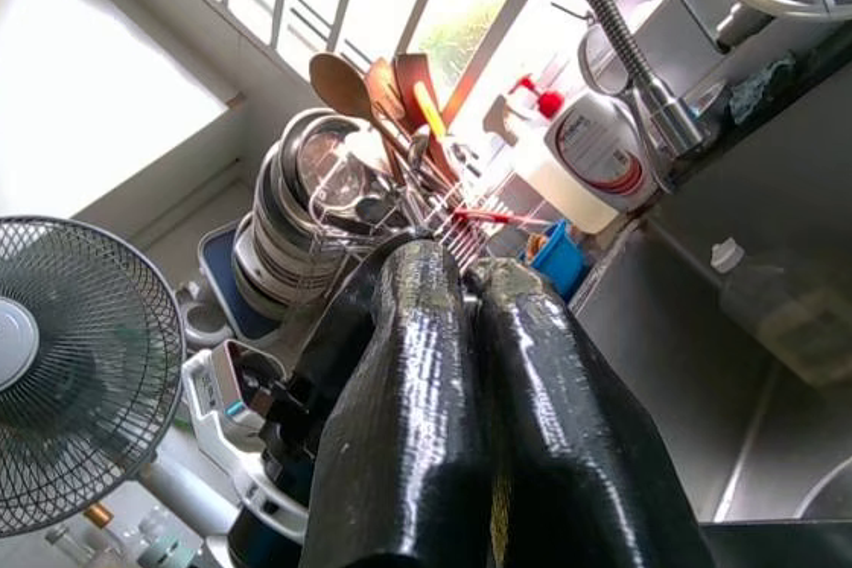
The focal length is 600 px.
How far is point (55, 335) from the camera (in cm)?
66.7
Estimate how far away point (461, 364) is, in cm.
6.4
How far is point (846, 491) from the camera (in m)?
0.42
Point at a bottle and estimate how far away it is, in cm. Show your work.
Pixel: (779, 300)
Edge pixels: (764, 343), (818, 279)
Apparent span = √((818 − 764)² + (343 − 279)²) = 84 px
True span ≈ 7.9 cm
Distance from the camera = focal length × true span / apparent span = 600 × 7.9 / 84 = 56.4 cm
